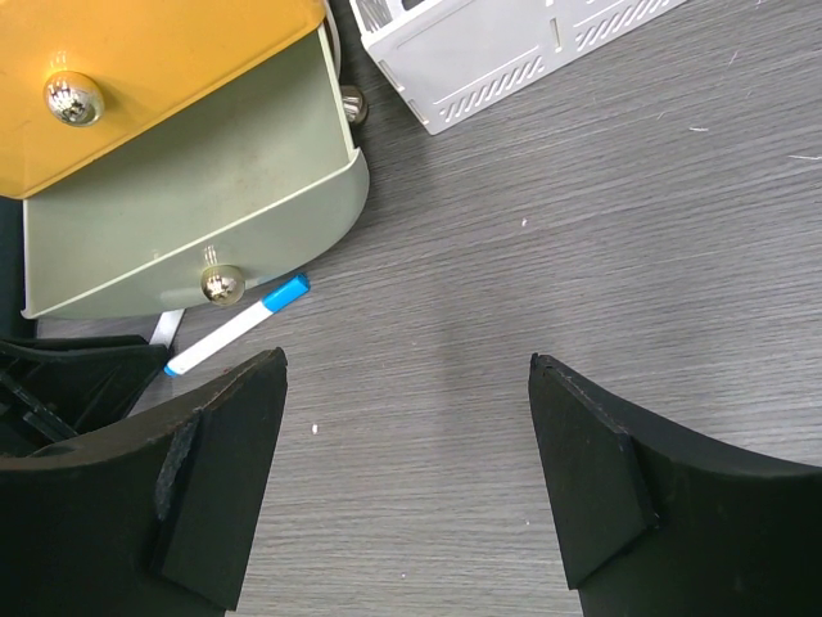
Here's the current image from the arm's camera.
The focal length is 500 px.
Would a move to the left bring the gripper in line with the small chrome knob located at (75, 102)? Yes
Fingertips to the blue-capped marker located at (298, 286): how far? 182 millimetres
If the end effector travels 200 millimetres straight along where it's pointed, does it stop short of the small chrome knob located at (75, 102)? No
